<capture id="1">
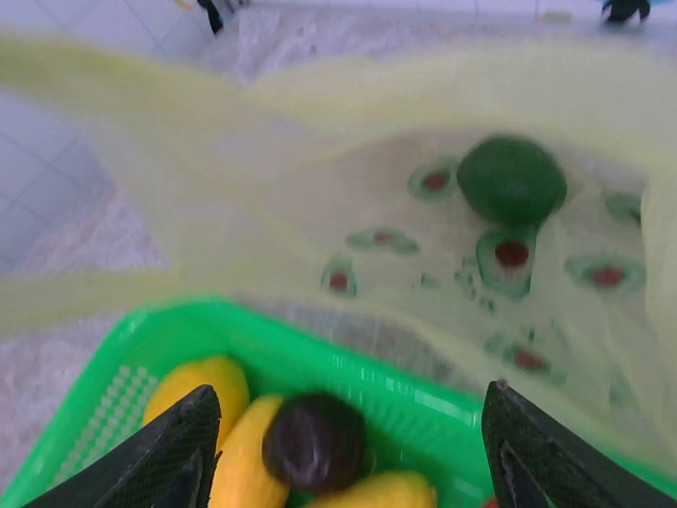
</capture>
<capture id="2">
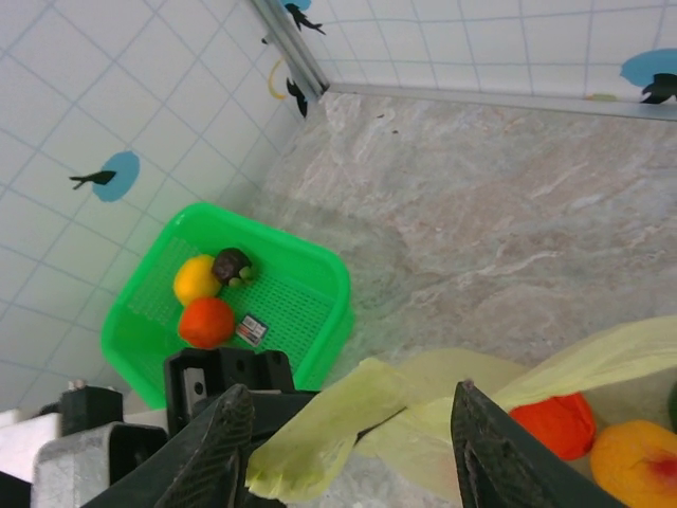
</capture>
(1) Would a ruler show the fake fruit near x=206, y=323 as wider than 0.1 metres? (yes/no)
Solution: No.
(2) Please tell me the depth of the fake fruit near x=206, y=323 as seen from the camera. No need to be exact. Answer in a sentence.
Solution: The camera depth at the fake fruit near x=206, y=323 is 0.57 metres.
